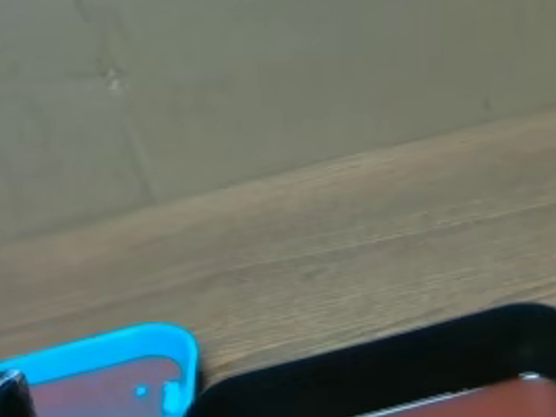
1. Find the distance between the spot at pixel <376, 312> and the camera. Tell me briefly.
The spot at pixel <376, 312> sits about 0.418 metres away.
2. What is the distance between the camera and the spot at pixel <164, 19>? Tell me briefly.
Estimated at 0.590 metres.
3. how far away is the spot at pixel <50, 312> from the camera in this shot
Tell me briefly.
It's about 0.532 metres away.
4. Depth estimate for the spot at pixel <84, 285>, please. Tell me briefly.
Around 0.557 metres.
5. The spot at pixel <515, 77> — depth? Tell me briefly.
It's 0.595 metres away.
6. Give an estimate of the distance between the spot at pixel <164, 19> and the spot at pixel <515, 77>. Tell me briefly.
It's about 0.320 metres.
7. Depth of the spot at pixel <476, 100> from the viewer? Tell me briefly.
Close to 0.607 metres.
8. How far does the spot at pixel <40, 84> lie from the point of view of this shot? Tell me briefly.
It's about 0.620 metres away.
